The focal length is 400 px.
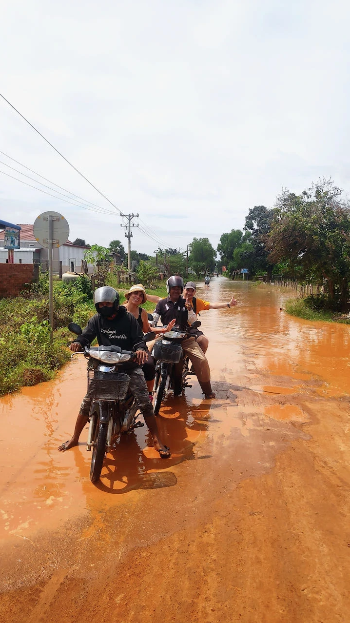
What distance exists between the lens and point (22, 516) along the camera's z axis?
3100 mm

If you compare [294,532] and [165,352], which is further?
[165,352]

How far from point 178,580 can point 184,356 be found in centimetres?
355

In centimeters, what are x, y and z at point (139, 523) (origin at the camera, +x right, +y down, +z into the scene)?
(-27, 163, 305)

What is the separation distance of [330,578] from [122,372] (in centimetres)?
229

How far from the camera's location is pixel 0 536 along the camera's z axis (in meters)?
2.87

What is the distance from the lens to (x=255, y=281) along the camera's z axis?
63.7m

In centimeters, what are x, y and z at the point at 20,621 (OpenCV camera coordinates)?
(-87, 173, 223)

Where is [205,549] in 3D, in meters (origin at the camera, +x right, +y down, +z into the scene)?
(0.21, 1.65, 2.76)

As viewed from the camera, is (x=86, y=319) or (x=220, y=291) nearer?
(x=86, y=319)

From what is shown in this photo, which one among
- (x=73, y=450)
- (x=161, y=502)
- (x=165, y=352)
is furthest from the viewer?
(x=165, y=352)

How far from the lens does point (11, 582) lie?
247 centimetres

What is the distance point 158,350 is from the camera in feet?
16.6

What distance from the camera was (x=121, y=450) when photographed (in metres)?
4.32

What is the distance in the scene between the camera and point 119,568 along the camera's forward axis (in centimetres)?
258

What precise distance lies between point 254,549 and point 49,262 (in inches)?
251

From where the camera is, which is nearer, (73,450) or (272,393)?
(73,450)

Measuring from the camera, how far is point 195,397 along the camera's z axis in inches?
244

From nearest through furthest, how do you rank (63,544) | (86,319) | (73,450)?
(63,544), (73,450), (86,319)

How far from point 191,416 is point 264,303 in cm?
1949

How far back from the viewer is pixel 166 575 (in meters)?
2.53

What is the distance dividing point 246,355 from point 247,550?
666 cm

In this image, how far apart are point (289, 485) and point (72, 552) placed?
1.94m
